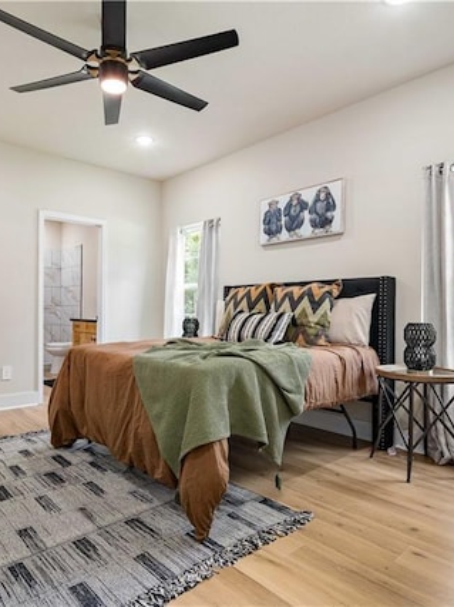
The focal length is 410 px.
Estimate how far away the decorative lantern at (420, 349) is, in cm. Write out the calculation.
Edge pixels: (420, 322), (420, 371)
Actual size ≈ 30.7 cm
Apparent size = 371 − 322 = 49 px
Distance = focal length × actual size ÷ apparent size = 410 × 30.7 ÷ 49 = 256.9 cm
